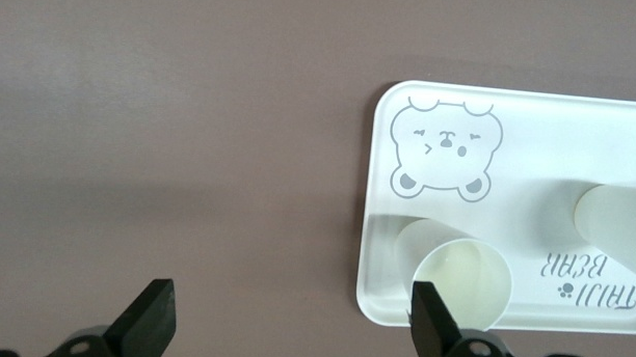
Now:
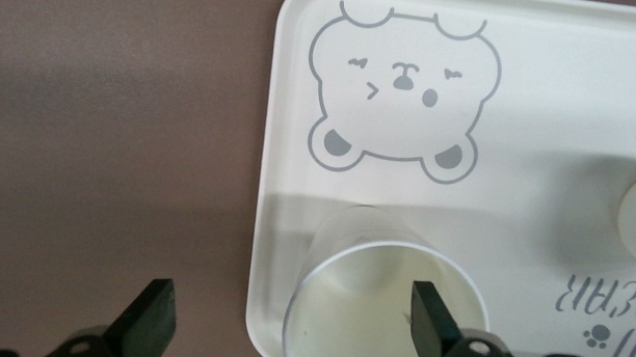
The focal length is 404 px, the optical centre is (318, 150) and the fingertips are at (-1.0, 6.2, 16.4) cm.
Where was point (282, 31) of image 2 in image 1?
[377, 118]
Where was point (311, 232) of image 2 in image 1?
[393, 237]
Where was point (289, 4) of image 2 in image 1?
[382, 103]
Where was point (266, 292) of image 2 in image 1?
[366, 277]
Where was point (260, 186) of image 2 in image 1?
[365, 211]
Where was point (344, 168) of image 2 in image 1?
[412, 196]
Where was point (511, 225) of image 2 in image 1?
[512, 225]
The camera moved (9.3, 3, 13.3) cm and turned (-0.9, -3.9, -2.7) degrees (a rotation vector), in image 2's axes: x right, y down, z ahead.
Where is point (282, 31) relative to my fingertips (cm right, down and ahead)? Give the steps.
In image 1: (377, 118)
Lens distortion: small
Corrected for the turn = (377, 118) rotated by (0.9, 3.9, 2.7) degrees = (407, 115)
Shift in x = 407 - 282 = 125 px
Pixels from centre = 407 - 318 = 89 px
Depth = (focal length · move right - pixels from centre · move ahead) / shift = (404 · 9.3 - 89 · 13.3) / 125 = (3757.2 - 1183.7) / 125 = 2573.5 / 125 = 20.6 cm
Right of the camera = (x - centre x) · depth / focal length = (282 - 318) · 20.6 / 404 = -1.8 cm
Down from the camera = (y - centre y) · depth / focal length = (31 - 150) · 20.6 / 404 = -6.1 cm
Offset = (right, down, depth) - fingertips = (-1.8, -6.1, 20.6) - (-1.0, 6.2, 16.4) = (-0.8, -12.3, 4.2) cm
If I closed now, would that point be between the fingertips? no
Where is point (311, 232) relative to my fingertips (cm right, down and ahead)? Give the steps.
In image 1: (393, 237)
Lens distortion: small
Corrected for the turn = (393, 237) rotated by (0.9, 3.9, 2.7) degrees = (417, 236)
Shift in x = 417 - 311 = 106 px
Pixels from centre = 417 - 318 = 99 px
Depth = (focal length · move right - pixels from centre · move ahead) / shift = (404 · 9.3 - 99 · 13.3) / 106 = (3757.2 - 1316.7) / 106 = 2440.5 / 106 = 23.0 cm
Right of the camera = (x - centre x) · depth / focal length = (311 - 318) · 23.0 / 404 = -0.4 cm
Down from the camera = (y - centre y) · depth / focal length = (232 - 150) · 23.0 / 404 = 4.7 cm
Offset = (right, down, depth) - fingertips = (-0.4, 4.7, 23.0) - (-1.0, 6.2, 16.4) = (0.6, -1.5, 6.6) cm
If I closed now, would that point be between the fingertips? no
